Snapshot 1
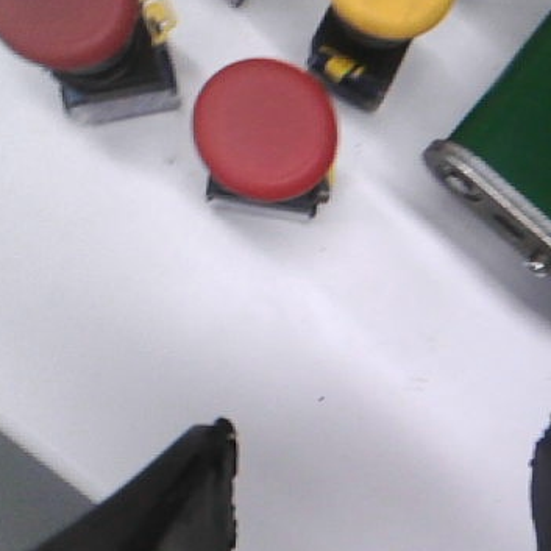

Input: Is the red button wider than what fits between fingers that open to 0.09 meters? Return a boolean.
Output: False
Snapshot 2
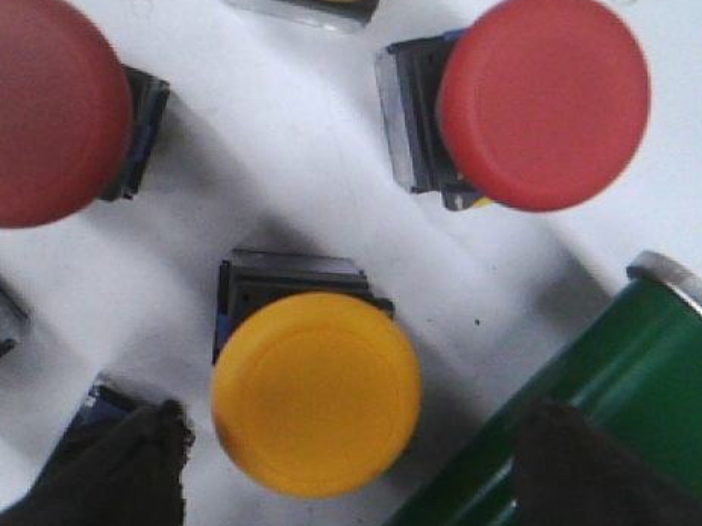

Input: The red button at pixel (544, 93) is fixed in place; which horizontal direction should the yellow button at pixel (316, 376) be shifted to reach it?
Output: Right.
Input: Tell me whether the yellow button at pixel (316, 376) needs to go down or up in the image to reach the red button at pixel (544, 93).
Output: Up.
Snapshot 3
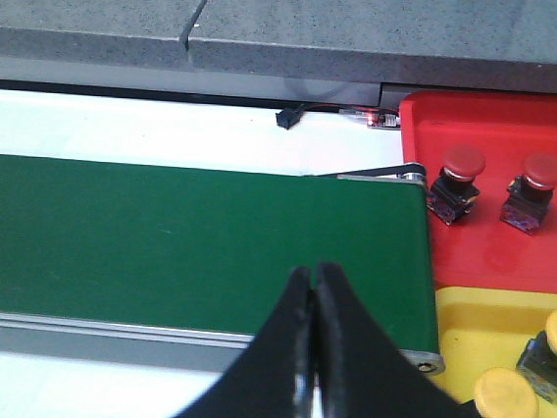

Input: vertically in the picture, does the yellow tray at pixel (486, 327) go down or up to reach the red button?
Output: Up.
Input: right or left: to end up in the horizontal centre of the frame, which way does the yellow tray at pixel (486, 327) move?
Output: Left.
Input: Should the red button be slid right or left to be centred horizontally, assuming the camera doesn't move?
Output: Left.
